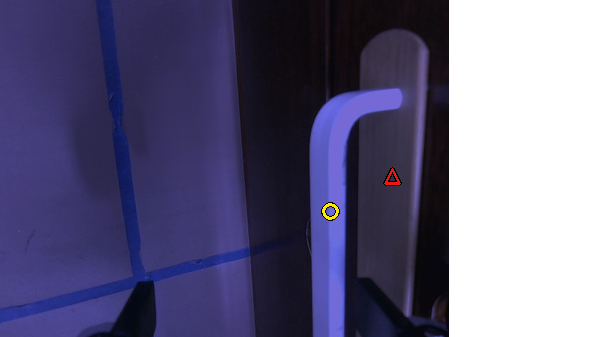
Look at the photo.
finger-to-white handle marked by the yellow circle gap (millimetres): 62
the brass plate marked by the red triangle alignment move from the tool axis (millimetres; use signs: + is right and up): +53, +58
